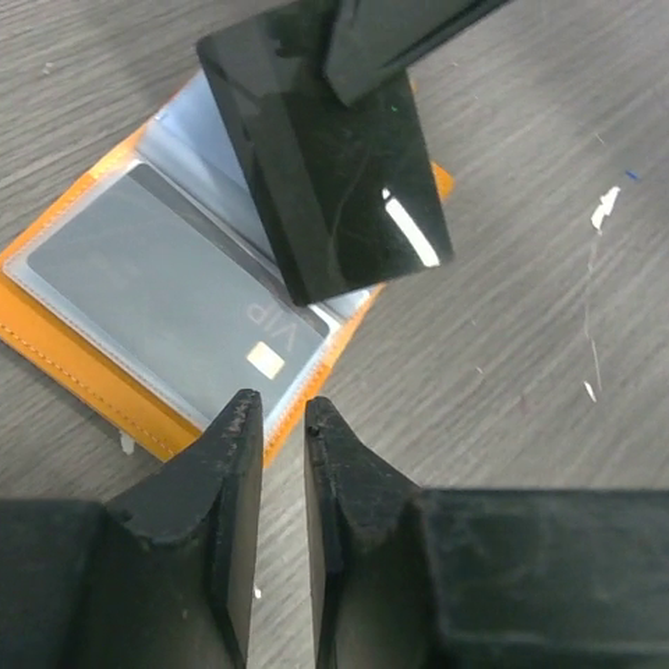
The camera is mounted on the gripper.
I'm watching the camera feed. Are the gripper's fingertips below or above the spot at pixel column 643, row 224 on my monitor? below
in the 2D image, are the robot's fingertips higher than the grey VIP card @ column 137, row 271 no
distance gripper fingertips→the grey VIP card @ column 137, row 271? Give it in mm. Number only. 70
